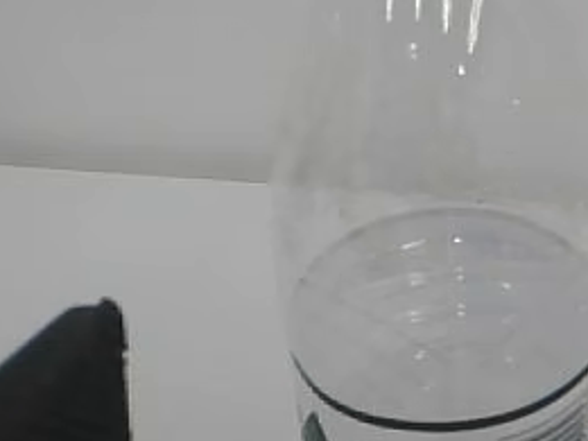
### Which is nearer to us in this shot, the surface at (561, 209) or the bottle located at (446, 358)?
The bottle located at (446, 358)

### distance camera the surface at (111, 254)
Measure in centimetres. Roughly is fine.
46 cm

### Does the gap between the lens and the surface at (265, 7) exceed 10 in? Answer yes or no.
Yes

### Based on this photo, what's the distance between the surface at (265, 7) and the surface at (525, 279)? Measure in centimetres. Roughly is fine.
29 cm

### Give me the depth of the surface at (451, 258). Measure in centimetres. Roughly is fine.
19 cm

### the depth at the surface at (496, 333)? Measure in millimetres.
192 mm

